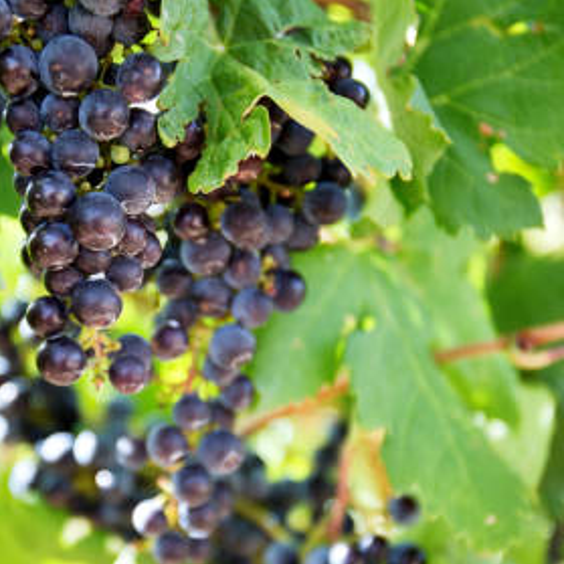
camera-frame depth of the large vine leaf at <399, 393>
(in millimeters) Around 514 millimeters.
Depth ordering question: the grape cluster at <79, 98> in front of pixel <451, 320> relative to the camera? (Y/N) Y
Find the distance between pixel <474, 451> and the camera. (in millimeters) Depth: 513 millimeters.
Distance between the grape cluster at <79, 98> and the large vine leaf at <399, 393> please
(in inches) Roughly 6.1 inches in a straight line.
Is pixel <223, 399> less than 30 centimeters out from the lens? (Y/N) N
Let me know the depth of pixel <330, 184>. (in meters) Pixel <330, 184> sits about 0.466 meters away.
